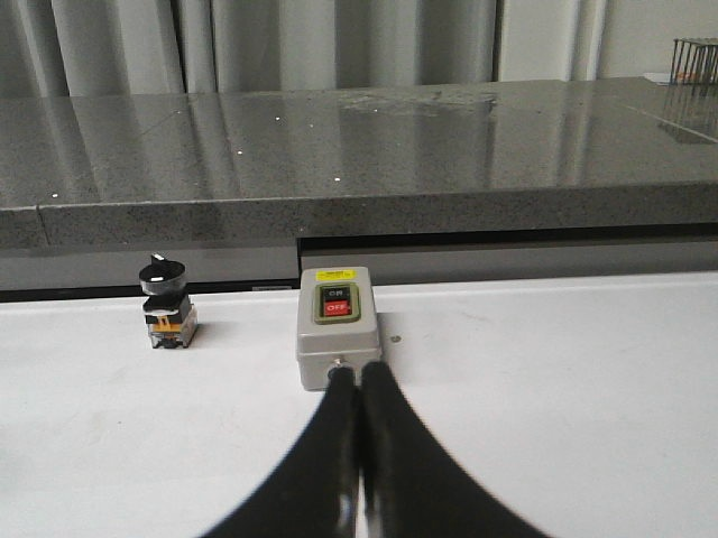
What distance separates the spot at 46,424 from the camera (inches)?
15
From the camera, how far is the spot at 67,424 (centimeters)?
38
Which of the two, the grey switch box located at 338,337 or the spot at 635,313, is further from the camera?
spot at 635,313
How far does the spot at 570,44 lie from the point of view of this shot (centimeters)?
103
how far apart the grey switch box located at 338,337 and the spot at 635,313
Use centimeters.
27
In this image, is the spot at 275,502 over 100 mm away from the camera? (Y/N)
N
